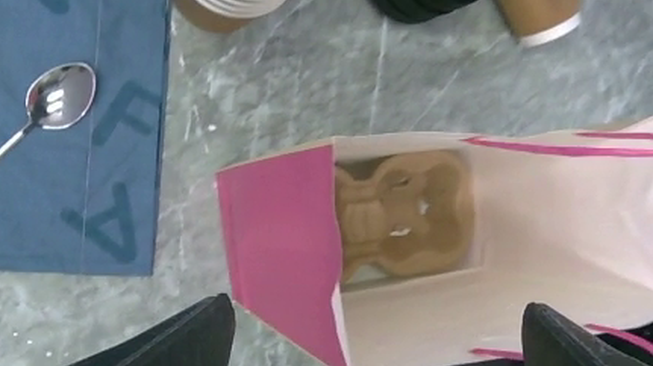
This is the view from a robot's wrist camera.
After a horizontal flip (left swapped with right), which half of the image would the part of the pink-lined paper bag @ 553,251 be in, left or right?
Options: right | left
left
Is the pink-lined paper bag @ 553,251 most distant from the right or left edge of the photo?
Options: right | left
left
